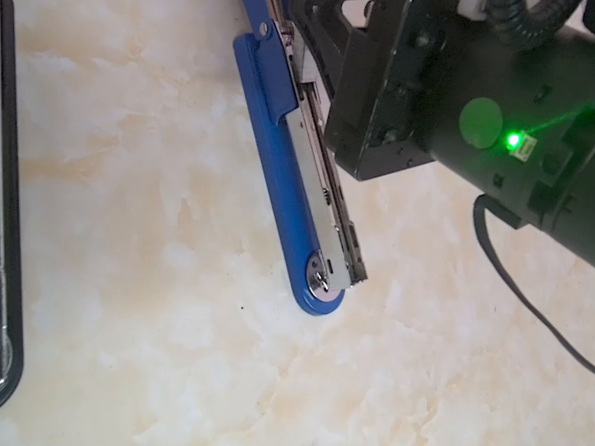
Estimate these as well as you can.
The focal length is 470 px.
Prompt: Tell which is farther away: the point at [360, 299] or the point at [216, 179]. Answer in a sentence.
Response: The point at [360, 299] is deeper.

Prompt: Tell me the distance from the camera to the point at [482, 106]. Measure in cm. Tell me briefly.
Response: Approximately 15.3 centimeters.

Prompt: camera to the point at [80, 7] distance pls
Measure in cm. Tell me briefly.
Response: Estimated at 21.6 centimeters.

